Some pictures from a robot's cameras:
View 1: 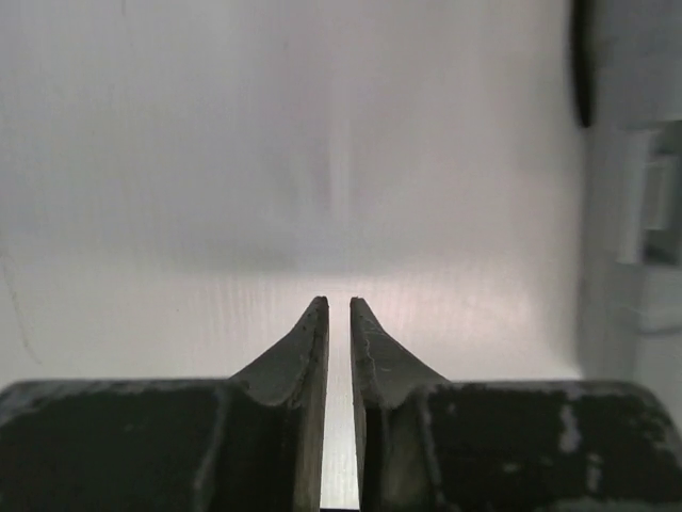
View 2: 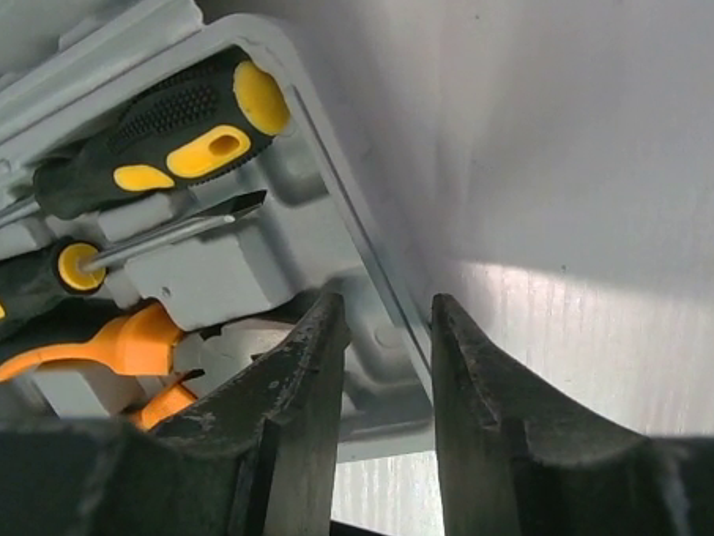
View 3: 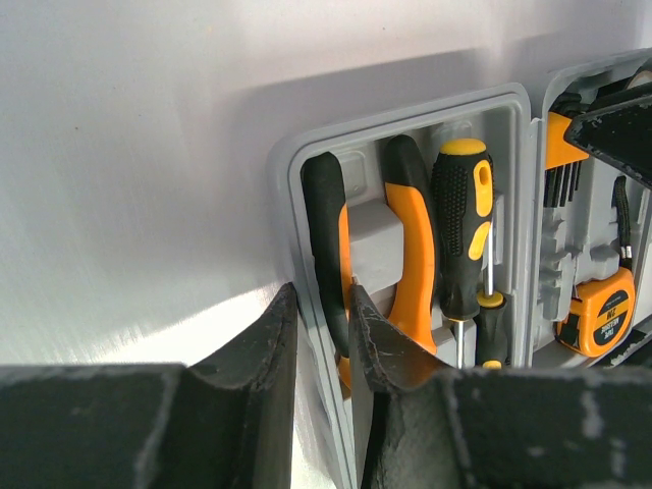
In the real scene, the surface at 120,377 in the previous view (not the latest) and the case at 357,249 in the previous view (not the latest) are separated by 4 in, point to point.
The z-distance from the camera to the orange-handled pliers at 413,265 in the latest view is 6 in.
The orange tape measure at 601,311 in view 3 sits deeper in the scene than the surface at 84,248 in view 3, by 6 in.
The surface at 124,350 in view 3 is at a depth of 5 in.
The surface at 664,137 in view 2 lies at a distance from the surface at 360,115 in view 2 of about 3 in.
